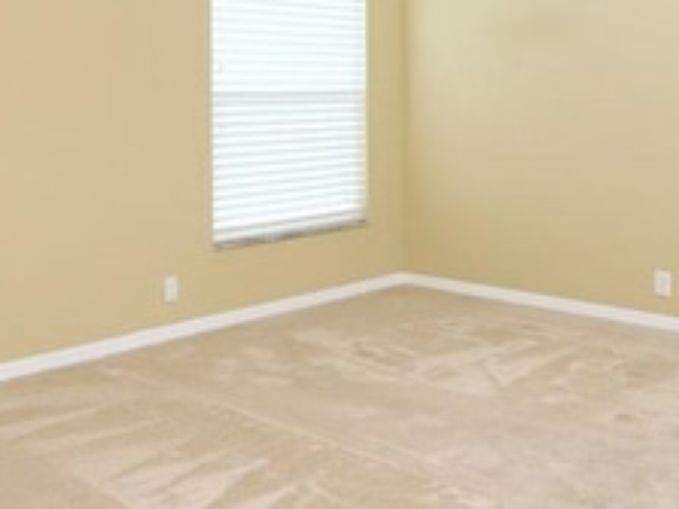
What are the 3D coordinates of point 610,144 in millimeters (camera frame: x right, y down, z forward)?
(1435, -611, 5325)

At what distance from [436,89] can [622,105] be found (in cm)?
119

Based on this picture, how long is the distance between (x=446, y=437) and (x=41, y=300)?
189cm

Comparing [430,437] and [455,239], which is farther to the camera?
[455,239]

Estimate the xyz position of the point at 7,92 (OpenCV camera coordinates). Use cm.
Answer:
(-145, -71, 395)

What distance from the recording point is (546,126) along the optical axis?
555cm

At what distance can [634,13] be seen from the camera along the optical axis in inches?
202

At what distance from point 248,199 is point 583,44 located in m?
2.03

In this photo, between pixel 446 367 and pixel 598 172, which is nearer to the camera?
pixel 446 367

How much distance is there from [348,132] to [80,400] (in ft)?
8.66

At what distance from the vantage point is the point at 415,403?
4.01m

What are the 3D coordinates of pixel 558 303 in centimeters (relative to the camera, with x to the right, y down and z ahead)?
(121, 25, 564)

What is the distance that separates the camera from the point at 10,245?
4070 millimetres

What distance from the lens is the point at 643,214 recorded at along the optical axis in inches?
207

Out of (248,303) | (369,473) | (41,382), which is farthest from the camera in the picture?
(248,303)

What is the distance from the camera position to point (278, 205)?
5421 millimetres

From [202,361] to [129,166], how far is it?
100 cm

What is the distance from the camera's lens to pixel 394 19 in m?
6.02

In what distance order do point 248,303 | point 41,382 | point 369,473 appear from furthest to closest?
point 248,303
point 41,382
point 369,473

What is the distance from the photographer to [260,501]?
3033mm

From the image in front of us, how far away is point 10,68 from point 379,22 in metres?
2.65

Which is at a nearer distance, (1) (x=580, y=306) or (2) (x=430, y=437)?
(2) (x=430, y=437)

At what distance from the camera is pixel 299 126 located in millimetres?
5488
